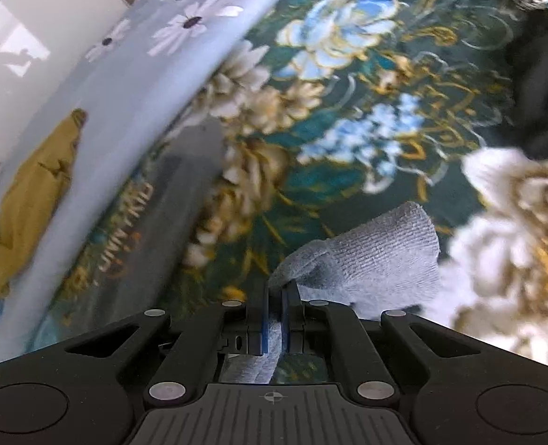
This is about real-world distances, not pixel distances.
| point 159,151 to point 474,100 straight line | 17 inches |
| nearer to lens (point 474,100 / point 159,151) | point 474,100 |
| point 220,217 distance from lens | 15 inches |
